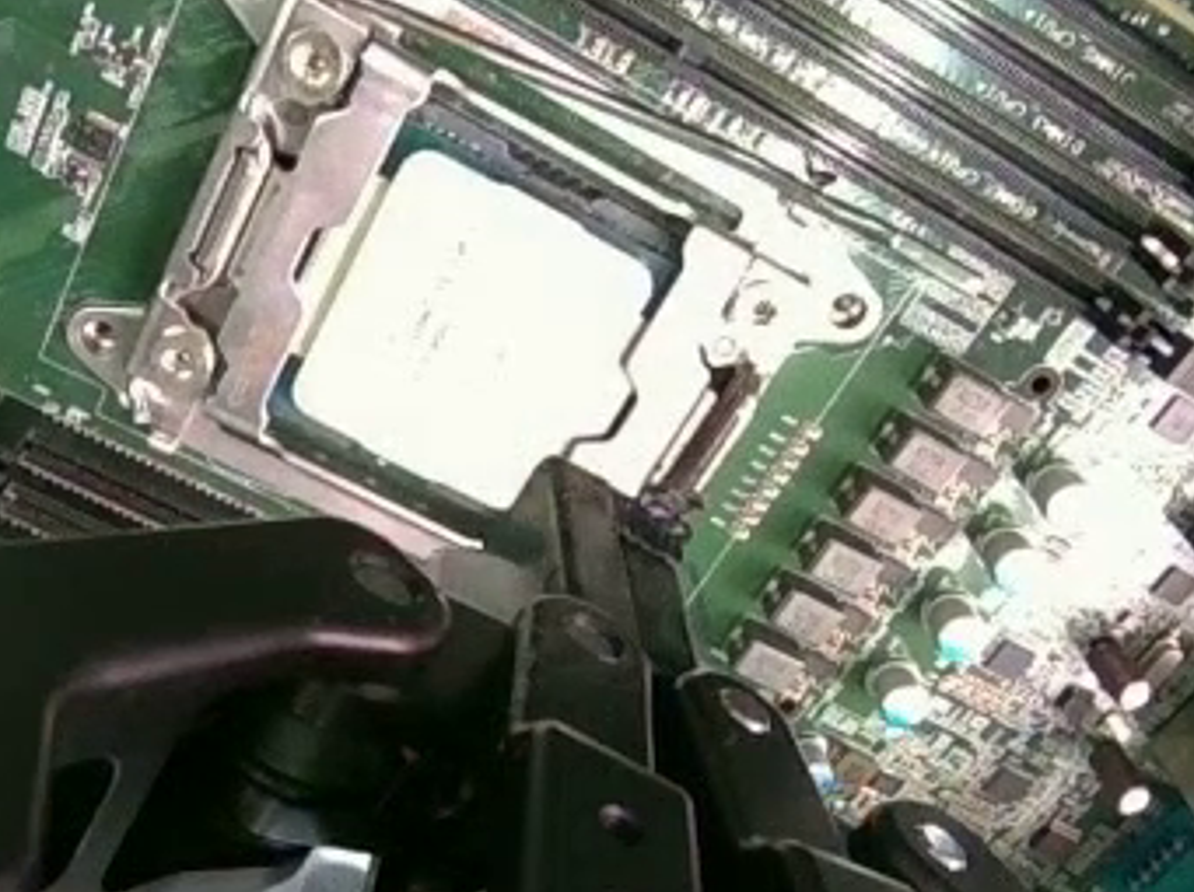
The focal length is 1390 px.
distance from camera to the silver cpu cover (cm)	18.5
the silvery square chip grip opening (cm)	4.4
distance the silvery square chip at (x=470, y=323) to the silver cpu cover at (x=281, y=127) (cm)	3.6
